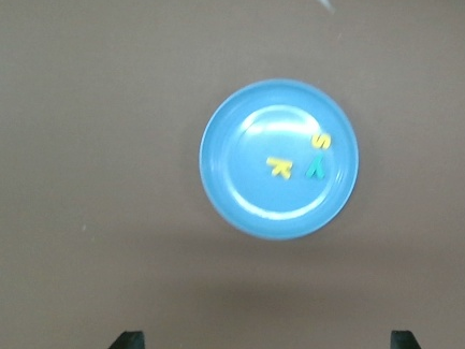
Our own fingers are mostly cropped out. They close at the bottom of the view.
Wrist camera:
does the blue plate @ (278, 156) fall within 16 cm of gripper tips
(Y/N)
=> N.
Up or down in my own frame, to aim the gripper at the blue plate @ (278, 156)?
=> Up.
